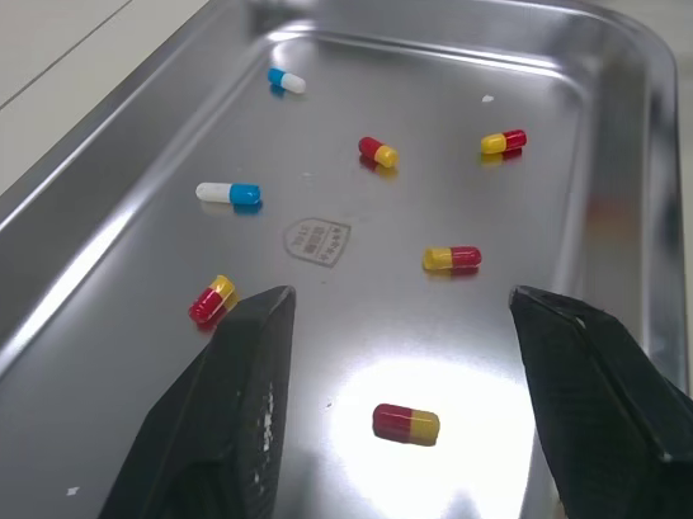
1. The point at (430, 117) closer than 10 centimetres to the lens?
Nope.
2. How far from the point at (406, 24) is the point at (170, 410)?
About 23.6 centimetres.
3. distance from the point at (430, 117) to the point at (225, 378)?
About 18.2 centimetres.
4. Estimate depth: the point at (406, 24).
About 25.1 centimetres.
